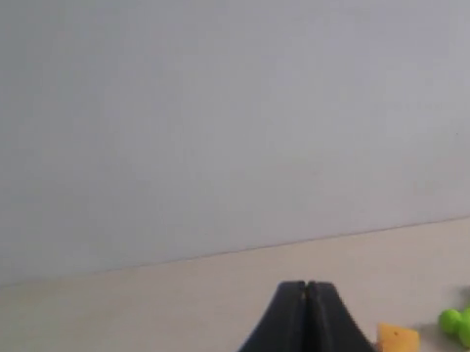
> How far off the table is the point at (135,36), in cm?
It's 34.5 centimeters up.
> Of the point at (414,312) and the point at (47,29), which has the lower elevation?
It's the point at (414,312).
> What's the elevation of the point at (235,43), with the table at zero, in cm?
It's 32.6 centimeters up.
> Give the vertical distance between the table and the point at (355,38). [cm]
It's 31.9 centimeters up.
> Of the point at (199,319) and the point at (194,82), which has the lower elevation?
The point at (199,319) is lower.
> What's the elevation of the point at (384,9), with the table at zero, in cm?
Its height is 35.4 centimeters.
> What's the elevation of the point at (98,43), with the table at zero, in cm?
Its height is 33.9 centimeters.
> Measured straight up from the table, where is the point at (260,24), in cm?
It's 34.8 centimeters up.
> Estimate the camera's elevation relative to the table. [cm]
It's 46.9 centimeters up.
